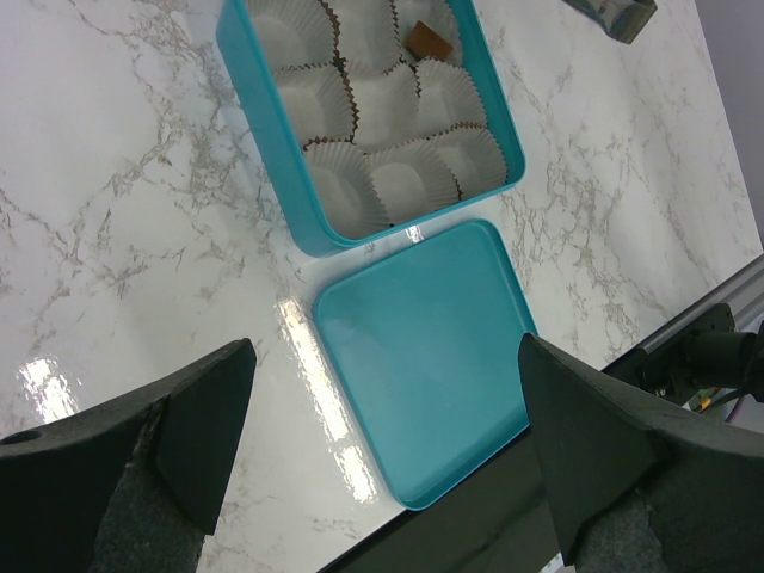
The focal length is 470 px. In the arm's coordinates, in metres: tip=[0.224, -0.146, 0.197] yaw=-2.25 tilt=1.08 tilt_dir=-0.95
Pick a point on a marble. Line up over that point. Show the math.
Marble: at (149, 253)
Going straight down, the gripper lands at: (259, 349)
Gap right in the image ~ -0.071 m
Gap up in the image ~ 0.059 m
Image right, in the arm's axes = (cos(yaw), sin(yaw)) = (cos(-2.25), sin(-2.25)) = (-0.628, -0.778)
Image up, in the arm's axes = (-sin(yaw), cos(yaw)) = (0.778, -0.628)
Move = gap right * image right + gap up * image up = -0.071 * (-0.628, -0.778) + 0.059 * (0.778, -0.628) = (0.090, 0.018) m
Target = tip + move = (0.224, -0.146) + (0.090, 0.018) = (0.314, -0.128) m
Length of the move = sqrt(0.090**2 + 0.018**2) = 0.092 m
Lined up before moving (within 0.02 m)? 0.092 >= 0.02, so no
